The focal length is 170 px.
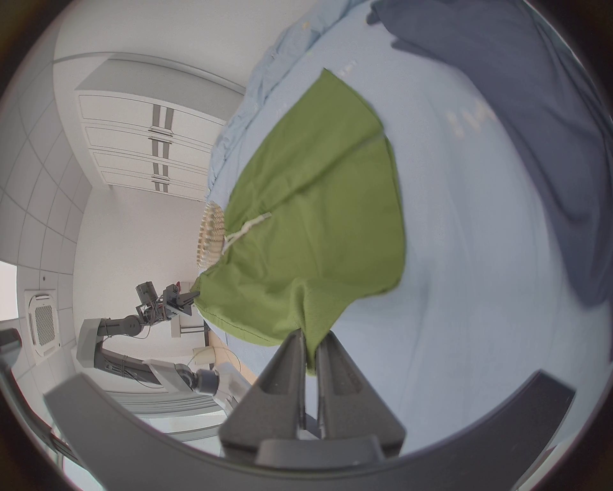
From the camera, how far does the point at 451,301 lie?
99 mm

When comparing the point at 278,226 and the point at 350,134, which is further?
the point at 278,226

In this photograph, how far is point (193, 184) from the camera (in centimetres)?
186.3

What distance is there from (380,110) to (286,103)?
1.091ft

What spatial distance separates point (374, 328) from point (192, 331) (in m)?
3.808

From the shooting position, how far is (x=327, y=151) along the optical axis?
0.203 metres

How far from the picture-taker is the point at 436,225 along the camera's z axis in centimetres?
11.4

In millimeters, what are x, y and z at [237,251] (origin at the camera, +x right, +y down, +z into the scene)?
(-176, 12, 404)

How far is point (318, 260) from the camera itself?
20.3 centimetres

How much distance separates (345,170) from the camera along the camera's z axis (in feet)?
0.611

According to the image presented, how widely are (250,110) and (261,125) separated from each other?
20.4 centimetres

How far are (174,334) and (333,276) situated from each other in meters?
3.733

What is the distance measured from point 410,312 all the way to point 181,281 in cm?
379.0

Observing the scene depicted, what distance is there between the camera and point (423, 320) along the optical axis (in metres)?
0.112

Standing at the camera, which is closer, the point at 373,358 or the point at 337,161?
the point at 373,358

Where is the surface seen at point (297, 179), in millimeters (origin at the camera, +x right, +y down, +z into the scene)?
(-14, -102, 242)

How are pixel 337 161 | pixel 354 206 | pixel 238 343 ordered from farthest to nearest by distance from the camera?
pixel 238 343 → pixel 337 161 → pixel 354 206

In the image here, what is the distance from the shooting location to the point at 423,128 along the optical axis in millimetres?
120

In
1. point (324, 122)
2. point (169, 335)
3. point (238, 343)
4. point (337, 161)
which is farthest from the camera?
point (169, 335)

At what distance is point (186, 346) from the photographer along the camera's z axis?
253.2cm

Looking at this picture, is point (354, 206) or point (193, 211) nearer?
point (354, 206)

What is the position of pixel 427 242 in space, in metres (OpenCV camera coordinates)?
(0.101, -0.003, 0.119)

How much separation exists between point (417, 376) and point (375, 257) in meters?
0.118
